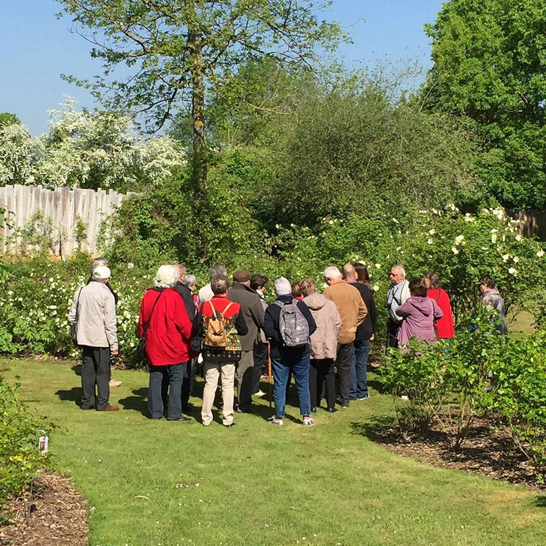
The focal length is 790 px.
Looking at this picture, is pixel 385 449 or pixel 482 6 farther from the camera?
pixel 482 6

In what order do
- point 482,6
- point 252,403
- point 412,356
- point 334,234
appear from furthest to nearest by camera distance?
point 482,6 → point 334,234 → point 252,403 → point 412,356

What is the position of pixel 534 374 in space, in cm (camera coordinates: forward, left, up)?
(696, -230, -89)

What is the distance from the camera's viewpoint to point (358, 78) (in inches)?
873

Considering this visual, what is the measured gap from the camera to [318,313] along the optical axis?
32.0 ft

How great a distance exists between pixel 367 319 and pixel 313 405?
147 centimetres

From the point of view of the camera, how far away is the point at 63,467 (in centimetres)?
723

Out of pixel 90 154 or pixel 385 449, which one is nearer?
pixel 385 449

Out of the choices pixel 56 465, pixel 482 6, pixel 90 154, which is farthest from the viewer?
pixel 482 6

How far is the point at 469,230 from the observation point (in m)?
13.2

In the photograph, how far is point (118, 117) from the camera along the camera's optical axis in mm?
18969

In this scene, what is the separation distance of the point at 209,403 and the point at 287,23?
11.9 metres

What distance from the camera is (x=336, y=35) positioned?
18.7m

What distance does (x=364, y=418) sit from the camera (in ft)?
32.5

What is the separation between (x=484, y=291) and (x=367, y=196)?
964 centimetres

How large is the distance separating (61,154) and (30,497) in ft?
82.9

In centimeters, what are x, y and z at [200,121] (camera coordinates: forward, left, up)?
(1861, 171, 356)

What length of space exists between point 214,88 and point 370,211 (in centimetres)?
504

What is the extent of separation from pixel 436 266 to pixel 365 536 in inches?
314

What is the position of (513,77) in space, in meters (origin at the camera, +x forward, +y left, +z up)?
(34.81, -10.58, 8.61)

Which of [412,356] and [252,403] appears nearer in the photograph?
[412,356]

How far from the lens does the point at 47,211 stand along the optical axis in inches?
802

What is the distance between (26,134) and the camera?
31.3 meters
